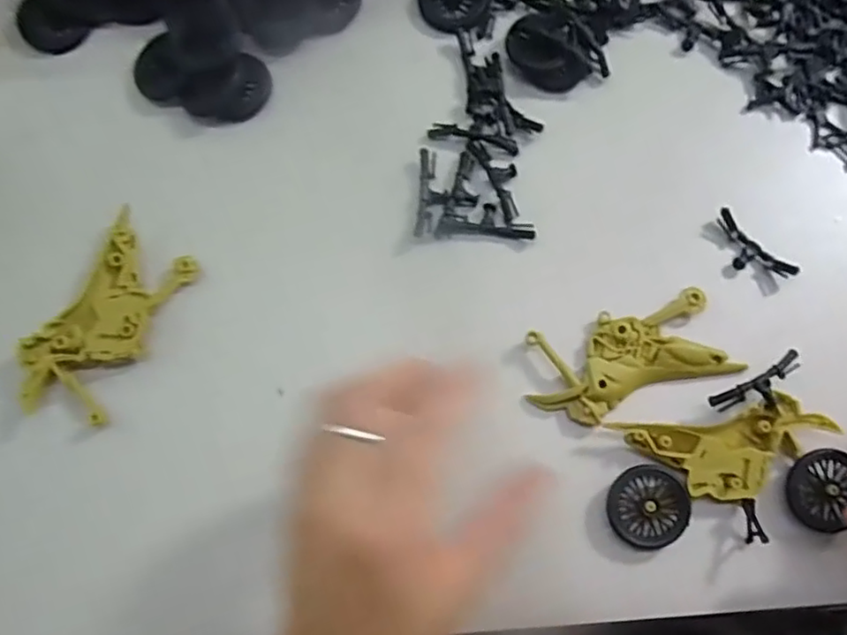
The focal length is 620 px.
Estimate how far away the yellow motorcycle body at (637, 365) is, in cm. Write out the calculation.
Opposite edges: (530, 403), (720, 350)
Actual size ≈ 9.7 cm
Size in the image = √((720 - 530)² + (403 - 350)²) = 197 px
Depth = focal length · actual size / size in the image = 620 · 9.7 / 197 = 30.5 cm
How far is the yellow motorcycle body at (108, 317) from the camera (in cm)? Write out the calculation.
Opposite edges: (137, 236), (25, 413)
Actual size ≈ 10.2 cm
Size in the image = √((137 - 25)² + (413 - 236)²) = 209 px
Depth = focal length · actual size / size in the image = 620 · 10.2 / 209 = 30.3 cm
